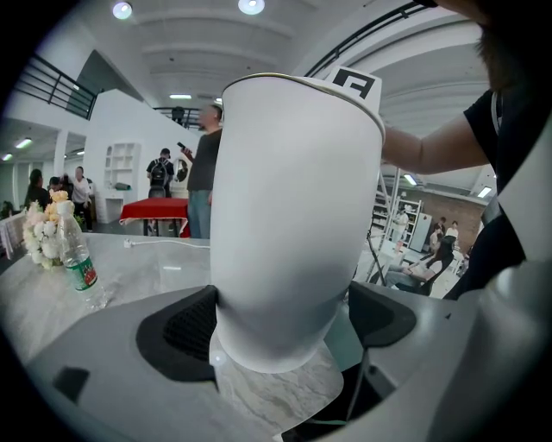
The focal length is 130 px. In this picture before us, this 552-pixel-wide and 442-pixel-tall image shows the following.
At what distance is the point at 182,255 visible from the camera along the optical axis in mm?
399

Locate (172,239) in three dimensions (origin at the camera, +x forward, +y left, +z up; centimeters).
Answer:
(48.7, 49.7, -8.9)

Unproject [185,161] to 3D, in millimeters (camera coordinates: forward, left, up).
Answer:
(2782, 2495, 1518)

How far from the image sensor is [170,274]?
0.981 feet

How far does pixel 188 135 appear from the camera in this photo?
2.650 metres

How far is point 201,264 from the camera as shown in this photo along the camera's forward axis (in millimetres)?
384

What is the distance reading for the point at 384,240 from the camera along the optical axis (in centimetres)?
137.6

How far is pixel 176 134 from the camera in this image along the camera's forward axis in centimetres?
248.0

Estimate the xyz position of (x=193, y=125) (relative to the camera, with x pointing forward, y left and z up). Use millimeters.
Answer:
(3898, 3479, 3737)

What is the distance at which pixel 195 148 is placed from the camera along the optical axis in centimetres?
283.8

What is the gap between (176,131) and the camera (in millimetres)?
2460

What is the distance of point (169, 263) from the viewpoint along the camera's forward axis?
339 mm
